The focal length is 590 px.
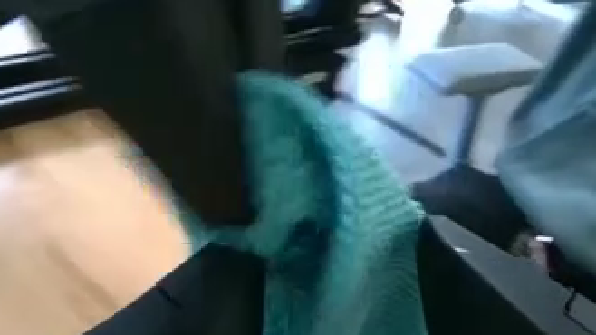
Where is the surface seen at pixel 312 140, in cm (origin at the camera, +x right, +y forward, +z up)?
(0.2, 8.2, 0.4)

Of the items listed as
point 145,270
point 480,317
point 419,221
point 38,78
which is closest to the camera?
point 480,317

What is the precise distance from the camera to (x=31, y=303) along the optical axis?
29.4 cm

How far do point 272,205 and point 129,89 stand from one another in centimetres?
2.6

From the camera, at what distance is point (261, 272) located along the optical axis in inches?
3.49

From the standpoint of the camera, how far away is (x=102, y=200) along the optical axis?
1.214 ft

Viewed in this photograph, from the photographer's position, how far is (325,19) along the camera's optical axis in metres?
0.678

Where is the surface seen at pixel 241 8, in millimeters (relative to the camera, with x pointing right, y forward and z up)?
(-7, 74, 20)

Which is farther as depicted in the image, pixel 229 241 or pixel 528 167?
pixel 528 167

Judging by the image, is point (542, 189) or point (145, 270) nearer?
point (145, 270)

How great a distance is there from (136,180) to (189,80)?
1.117 feet

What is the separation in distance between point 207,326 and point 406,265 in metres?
0.048

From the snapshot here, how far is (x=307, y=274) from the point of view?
3.66 inches

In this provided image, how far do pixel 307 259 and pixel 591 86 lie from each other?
2.259 feet

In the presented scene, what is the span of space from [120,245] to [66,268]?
0.034 metres

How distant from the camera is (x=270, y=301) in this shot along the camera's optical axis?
95 mm

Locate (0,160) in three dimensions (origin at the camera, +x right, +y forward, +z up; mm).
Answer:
(-195, 381, 5)

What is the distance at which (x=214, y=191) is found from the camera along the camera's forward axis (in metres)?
0.078

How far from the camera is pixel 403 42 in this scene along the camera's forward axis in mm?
3237

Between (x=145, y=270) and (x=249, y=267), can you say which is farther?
(x=145, y=270)

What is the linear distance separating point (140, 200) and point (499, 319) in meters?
0.332

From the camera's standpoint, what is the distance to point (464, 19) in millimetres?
3459

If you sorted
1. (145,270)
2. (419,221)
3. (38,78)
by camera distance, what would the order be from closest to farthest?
(419,221) < (145,270) < (38,78)
